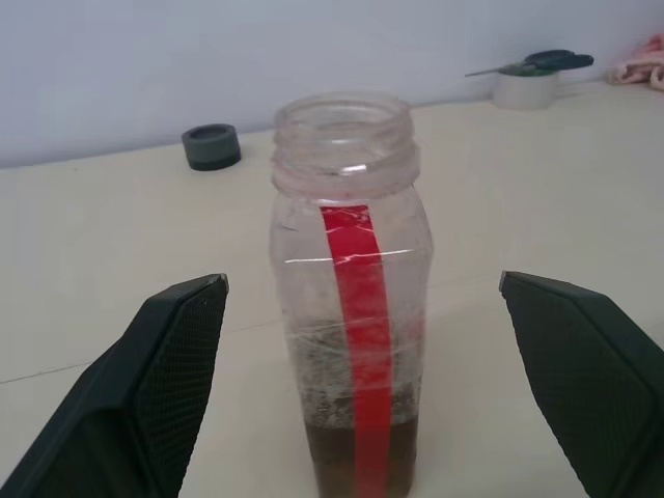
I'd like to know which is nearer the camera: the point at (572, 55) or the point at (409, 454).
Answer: point at (409, 454)
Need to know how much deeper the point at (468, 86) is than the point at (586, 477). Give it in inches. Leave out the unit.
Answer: 21.2
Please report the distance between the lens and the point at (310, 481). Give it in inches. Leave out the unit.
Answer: 6.4
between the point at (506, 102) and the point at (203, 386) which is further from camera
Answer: point at (506, 102)
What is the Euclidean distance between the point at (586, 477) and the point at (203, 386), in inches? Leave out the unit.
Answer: 2.8
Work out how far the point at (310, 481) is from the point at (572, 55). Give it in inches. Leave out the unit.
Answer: 25.6
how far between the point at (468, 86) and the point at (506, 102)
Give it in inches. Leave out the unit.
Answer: 2.5
